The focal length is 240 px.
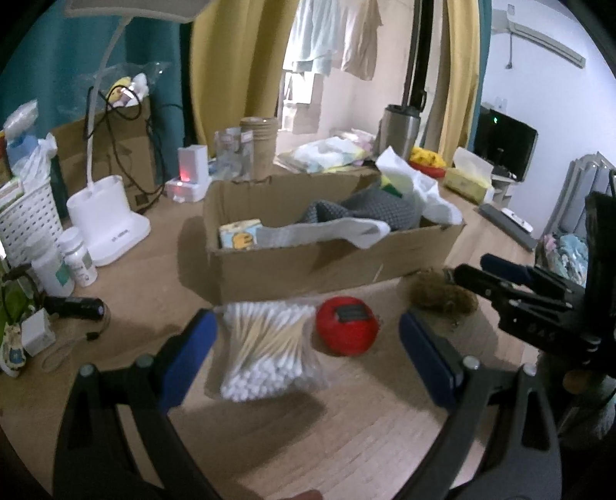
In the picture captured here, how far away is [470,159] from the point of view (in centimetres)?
42.8

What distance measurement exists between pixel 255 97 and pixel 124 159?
0.948ft

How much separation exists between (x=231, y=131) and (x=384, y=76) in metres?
1.399

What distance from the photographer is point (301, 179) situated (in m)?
0.263

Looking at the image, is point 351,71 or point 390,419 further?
point 351,71

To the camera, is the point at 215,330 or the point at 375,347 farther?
the point at 375,347

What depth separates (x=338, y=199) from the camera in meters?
0.292

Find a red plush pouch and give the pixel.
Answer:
(347, 331)

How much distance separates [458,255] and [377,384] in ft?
0.763

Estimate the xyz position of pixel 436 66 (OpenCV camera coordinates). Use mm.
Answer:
(668, -934, 794)

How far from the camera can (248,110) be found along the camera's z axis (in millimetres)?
430

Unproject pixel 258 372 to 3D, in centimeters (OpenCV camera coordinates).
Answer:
(-2.7, 7.2, 12.1)

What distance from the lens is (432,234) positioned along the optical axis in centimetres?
19.9

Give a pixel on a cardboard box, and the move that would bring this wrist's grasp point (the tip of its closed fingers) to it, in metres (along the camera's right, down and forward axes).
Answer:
[308, 262], offset (0.002, -0.025, 0.042)

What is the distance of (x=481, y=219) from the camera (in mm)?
390

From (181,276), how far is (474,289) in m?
0.264

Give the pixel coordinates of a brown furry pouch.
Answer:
(443, 298)

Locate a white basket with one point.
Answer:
(27, 223)

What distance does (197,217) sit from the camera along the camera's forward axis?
303 mm

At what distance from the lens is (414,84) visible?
0.849 m

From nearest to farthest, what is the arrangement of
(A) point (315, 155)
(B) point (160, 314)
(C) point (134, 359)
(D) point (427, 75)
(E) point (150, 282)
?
1. (C) point (134, 359)
2. (B) point (160, 314)
3. (E) point (150, 282)
4. (A) point (315, 155)
5. (D) point (427, 75)
